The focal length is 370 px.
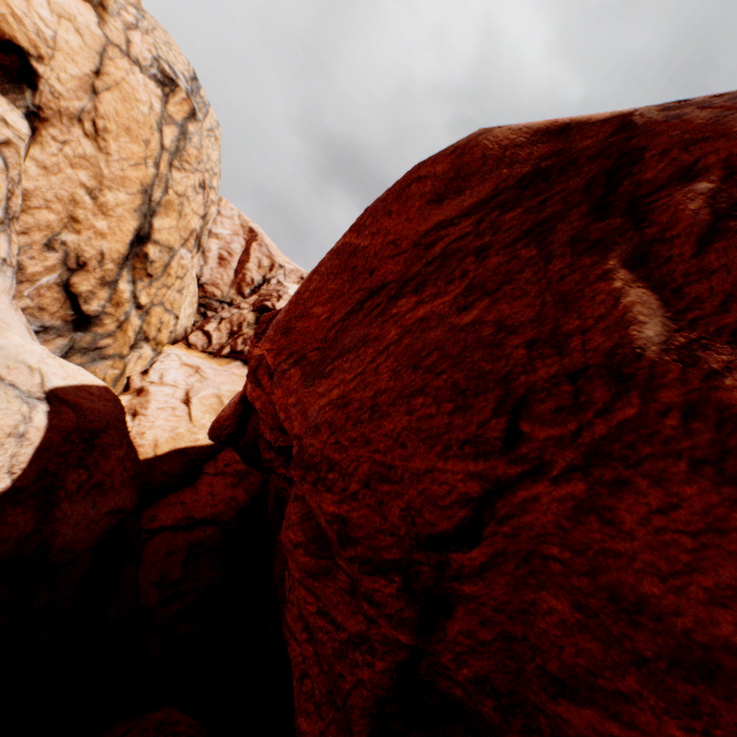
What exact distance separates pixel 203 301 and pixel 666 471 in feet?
133

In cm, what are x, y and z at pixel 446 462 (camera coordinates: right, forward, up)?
(76, 359, -91)

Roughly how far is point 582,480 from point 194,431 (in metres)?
23.1

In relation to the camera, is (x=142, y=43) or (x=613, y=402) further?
(x=142, y=43)

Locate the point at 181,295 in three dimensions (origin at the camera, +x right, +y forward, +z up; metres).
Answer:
(-12.12, 23.88, 4.74)

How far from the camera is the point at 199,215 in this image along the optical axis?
24266mm

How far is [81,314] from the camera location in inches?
727

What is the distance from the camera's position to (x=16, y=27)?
11.8m

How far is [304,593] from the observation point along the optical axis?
5527 millimetres

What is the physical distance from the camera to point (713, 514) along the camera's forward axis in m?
2.37

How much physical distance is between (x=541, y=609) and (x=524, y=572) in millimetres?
322

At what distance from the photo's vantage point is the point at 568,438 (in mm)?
3074

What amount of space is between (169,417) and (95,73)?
16.1 m

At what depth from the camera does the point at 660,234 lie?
3.44 metres

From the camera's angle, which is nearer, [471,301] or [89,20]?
[471,301]

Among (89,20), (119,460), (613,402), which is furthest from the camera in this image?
(89,20)

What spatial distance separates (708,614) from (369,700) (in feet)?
12.2

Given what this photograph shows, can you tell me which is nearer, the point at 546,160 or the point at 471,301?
the point at 471,301

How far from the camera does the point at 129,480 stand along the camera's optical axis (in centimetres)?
759

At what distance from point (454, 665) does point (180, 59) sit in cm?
2896

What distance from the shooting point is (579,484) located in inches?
116

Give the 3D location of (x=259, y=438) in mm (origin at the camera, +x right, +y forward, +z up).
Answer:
(-3966, 13430, -2539)

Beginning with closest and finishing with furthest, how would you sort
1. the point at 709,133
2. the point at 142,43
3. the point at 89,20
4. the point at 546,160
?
1. the point at 709,133
2. the point at 546,160
3. the point at 89,20
4. the point at 142,43
